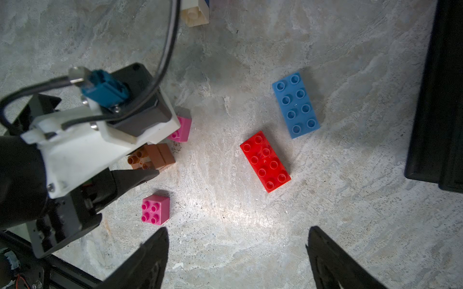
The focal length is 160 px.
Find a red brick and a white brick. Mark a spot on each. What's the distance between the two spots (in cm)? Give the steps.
Red brick: at (264, 160), depth ≈ 18.7 cm
White brick: at (195, 13), depth ≈ 19.7 cm
Difference in the image plane ≈ 18.6 cm
Depth difference = 19.7 - 18.7 = 1.0 cm
Total distance = sqrt(difference in the image plane^2 + depth difference^2) = sqrt(18.6^2 + 1.0^2) = 18.6 cm
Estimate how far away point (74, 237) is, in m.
0.121
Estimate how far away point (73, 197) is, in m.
0.117
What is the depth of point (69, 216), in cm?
11.7
